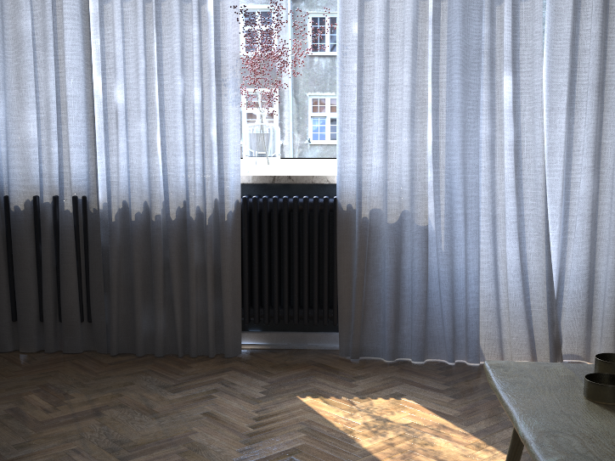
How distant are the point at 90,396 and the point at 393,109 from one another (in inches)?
68.3

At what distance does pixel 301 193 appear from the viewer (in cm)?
357

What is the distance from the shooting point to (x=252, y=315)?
11.6 ft

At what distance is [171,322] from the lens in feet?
11.5

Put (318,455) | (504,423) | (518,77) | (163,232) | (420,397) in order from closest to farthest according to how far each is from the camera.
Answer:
(318,455)
(504,423)
(420,397)
(518,77)
(163,232)

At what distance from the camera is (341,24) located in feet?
10.8

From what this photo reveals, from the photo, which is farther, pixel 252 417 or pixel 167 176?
pixel 167 176

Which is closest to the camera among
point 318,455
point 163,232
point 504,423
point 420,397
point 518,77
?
point 318,455

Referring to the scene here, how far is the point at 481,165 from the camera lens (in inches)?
130

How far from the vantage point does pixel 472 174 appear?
327 centimetres

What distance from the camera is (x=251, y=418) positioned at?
2.67 m

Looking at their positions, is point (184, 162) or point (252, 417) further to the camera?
point (184, 162)

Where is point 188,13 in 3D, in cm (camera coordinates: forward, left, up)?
(329, 51, 93)

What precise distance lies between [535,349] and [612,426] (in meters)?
2.30

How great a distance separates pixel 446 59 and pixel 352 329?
1248mm

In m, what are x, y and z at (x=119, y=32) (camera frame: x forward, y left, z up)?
(3.37, 0.83, 0.87)

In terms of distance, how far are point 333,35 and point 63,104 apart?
1.31 meters

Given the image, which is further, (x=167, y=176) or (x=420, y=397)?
(x=167, y=176)

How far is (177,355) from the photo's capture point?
138 inches

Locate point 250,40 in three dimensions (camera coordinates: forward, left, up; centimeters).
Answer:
(372, 28, 92)

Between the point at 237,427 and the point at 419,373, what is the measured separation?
0.96 m

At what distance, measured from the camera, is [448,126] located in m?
3.28

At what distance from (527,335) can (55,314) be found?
2190 millimetres
